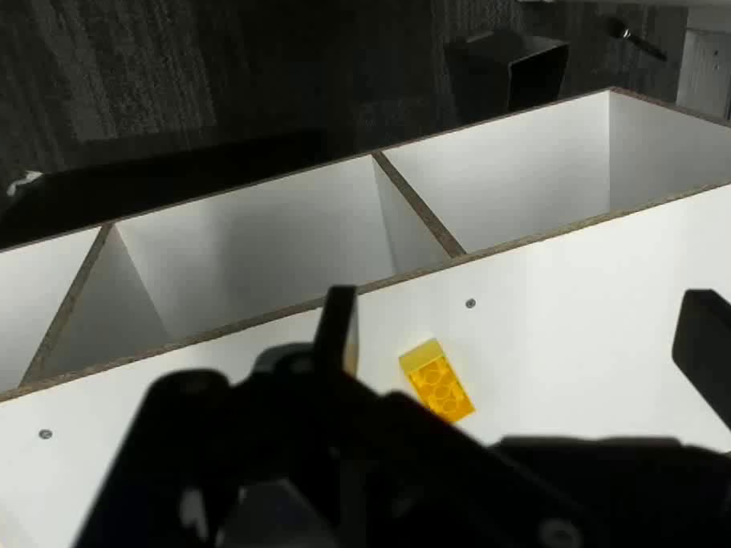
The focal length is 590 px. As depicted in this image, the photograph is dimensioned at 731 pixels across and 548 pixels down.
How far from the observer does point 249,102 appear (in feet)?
4.190

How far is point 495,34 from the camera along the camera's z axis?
128.8 centimetres

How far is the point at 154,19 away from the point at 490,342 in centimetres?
104.5

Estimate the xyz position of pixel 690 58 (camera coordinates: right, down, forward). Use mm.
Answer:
(832, -553, 1454)

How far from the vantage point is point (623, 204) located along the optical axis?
72.9cm

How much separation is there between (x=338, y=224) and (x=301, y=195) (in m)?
0.056

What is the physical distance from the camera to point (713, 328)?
0.136 metres

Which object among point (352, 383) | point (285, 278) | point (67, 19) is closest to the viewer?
point (352, 383)

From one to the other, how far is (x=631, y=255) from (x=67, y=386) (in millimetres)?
412

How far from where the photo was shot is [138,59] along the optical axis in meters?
1.205

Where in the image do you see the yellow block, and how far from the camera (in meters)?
(439, 382), 0.436 meters

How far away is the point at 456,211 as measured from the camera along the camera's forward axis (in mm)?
743

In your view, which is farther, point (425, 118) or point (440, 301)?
point (425, 118)

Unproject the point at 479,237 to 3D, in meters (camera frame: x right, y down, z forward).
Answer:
(0.149, -0.048, 0.761)

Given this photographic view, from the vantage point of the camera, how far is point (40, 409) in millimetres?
392

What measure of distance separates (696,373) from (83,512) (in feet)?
1.393

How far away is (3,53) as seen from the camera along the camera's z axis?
1165mm

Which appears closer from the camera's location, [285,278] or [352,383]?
[352,383]
